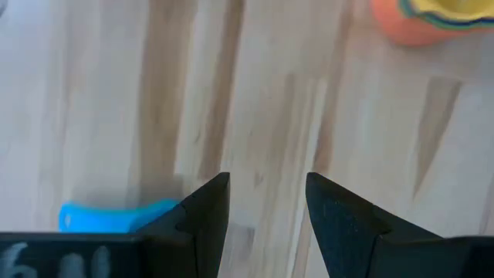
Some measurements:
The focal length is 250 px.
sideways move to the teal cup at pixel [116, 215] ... left 4.9 inches
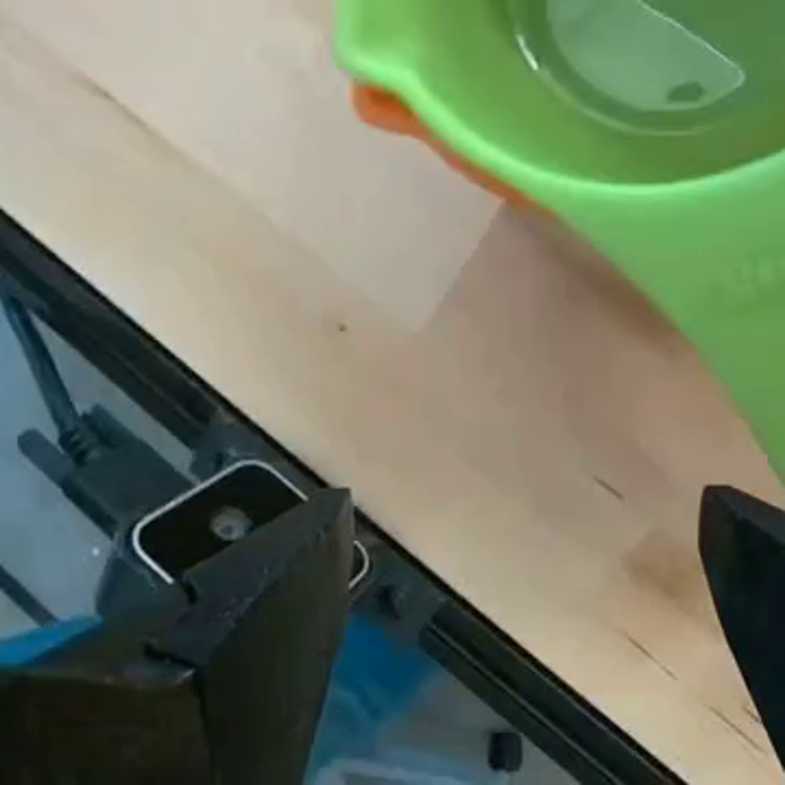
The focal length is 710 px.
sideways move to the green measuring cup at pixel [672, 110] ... right 1.0 inches
